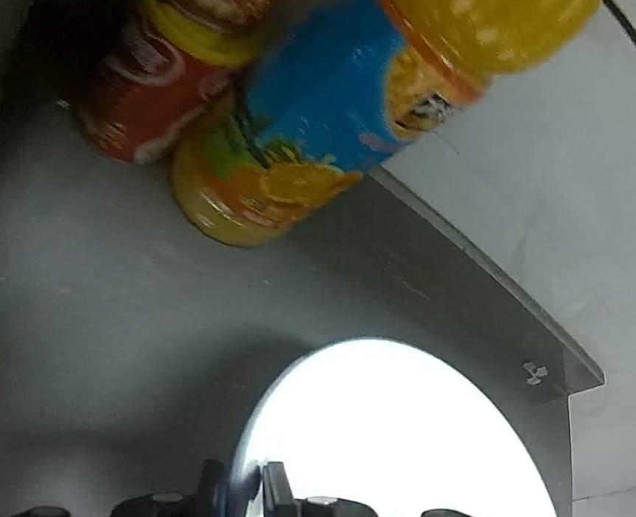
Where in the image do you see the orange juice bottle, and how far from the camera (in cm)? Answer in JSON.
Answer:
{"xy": [373, 72], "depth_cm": 21.3}

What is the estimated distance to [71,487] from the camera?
0.656 ft

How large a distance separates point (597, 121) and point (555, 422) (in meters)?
0.34

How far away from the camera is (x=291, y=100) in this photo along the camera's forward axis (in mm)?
237

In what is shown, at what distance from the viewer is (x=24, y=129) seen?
257 mm

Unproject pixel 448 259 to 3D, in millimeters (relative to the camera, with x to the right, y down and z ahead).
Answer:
(101, -1, 419)

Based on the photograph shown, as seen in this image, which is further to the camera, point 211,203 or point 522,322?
point 522,322

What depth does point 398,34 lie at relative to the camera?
20.1cm

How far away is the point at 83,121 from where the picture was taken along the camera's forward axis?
0.28 m

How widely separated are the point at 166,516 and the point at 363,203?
1.002ft

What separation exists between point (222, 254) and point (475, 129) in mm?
178

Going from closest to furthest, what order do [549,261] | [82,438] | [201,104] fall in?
1. [82,438]
2. [201,104]
3. [549,261]

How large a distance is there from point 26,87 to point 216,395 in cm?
19.9

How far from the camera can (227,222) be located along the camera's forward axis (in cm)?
29.5

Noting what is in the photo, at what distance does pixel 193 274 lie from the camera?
29.2cm

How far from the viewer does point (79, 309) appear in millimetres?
239

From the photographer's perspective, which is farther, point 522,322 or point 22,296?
point 522,322

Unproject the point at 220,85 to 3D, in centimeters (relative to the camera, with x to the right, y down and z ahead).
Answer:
(-4.5, -8.5, 25.8)
